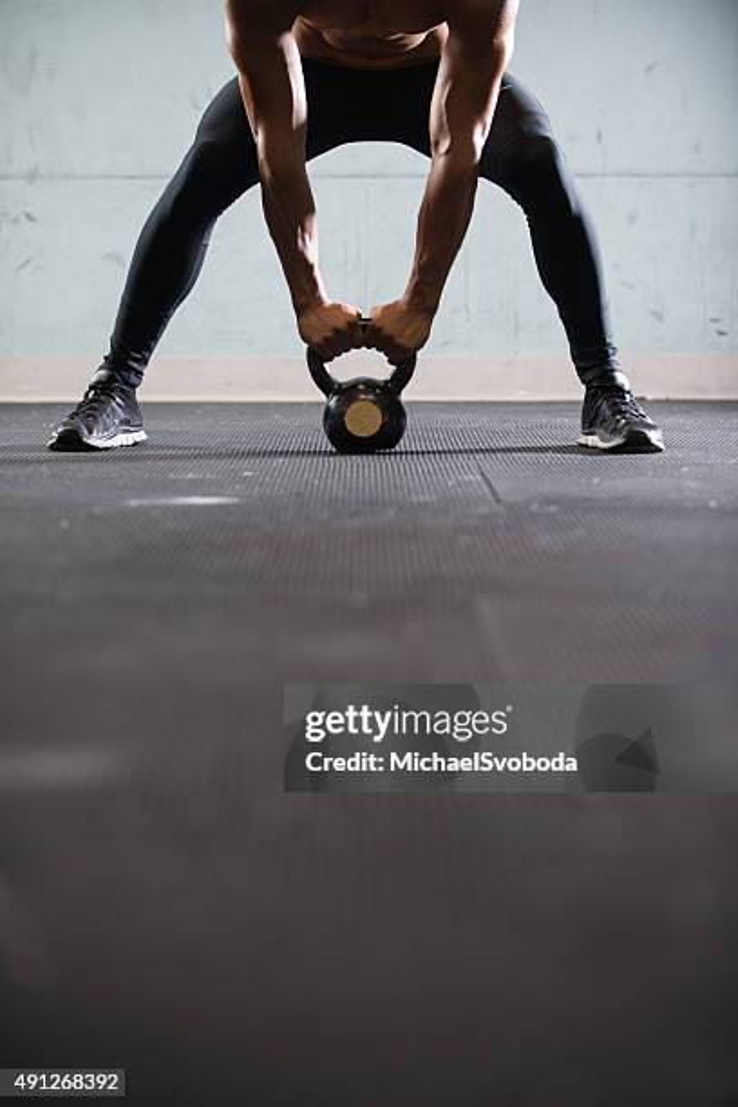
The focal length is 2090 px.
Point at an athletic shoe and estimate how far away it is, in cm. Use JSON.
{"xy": [102, 420], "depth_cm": 411.0}
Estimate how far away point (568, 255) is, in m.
4.02
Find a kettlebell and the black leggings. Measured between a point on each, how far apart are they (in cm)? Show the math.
Kettlebell: pixel (362, 406), depth ≈ 388.3 cm
Black leggings: pixel (359, 123), depth ≈ 400.2 cm
Offset across the image ≈ 54.8 cm
Depth offset = 400.2 − 388.3 = 11.9 cm
Total distance = √(offset across the image² + depth offset²) = √(54.8² + 11.9²) = 56.1 cm
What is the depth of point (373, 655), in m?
2.42
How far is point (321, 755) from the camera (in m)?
2.25
